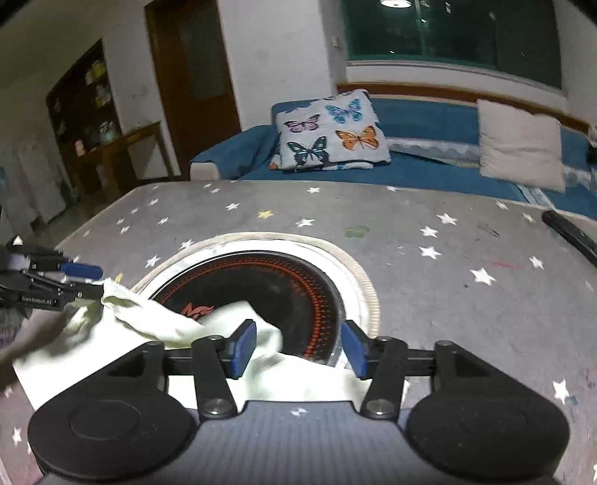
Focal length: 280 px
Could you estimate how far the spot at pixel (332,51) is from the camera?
Roughly 157.5 cm from the viewpoint.
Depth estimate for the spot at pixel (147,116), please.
Its depth is about 227.1 cm.
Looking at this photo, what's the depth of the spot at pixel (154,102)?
Roughly 214.4 cm from the viewpoint.
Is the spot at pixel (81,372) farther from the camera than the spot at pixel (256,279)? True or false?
false
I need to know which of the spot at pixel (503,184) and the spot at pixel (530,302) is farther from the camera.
That would be the spot at pixel (503,184).
